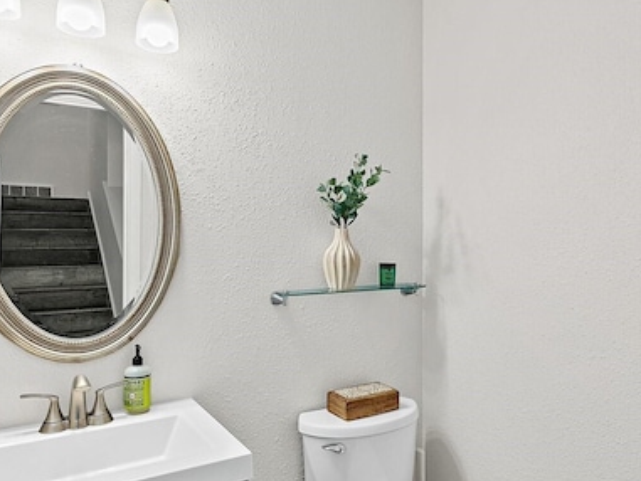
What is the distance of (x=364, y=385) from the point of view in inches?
80.7

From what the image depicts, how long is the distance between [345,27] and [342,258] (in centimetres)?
86

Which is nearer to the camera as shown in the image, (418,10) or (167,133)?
(167,133)

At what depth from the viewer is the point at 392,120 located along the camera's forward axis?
2192 millimetres

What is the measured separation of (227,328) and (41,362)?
1.75 ft

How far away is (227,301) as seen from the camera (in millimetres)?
1841

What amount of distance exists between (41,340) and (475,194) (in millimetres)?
1461

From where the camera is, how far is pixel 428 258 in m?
2.23

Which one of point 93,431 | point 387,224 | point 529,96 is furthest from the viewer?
point 387,224

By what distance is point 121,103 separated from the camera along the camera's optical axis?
1674 mm

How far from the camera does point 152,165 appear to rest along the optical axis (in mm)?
1717

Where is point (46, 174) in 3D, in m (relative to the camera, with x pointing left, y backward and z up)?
(0.76, -1.61, 0.18)

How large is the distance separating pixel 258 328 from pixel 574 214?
108 cm

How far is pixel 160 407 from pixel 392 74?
1.47m

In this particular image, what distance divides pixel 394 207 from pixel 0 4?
1386mm

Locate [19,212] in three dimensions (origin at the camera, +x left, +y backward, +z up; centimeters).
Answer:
(81, -157, 7)

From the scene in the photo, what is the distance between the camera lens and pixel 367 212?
2122mm

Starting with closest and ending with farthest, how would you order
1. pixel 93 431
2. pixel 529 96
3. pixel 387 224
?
1. pixel 93 431
2. pixel 529 96
3. pixel 387 224

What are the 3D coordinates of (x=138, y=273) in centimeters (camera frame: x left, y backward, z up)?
(54, -171, -10)

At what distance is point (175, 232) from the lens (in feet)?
5.70

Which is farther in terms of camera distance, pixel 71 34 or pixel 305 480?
pixel 305 480

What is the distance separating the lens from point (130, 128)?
5.55 feet
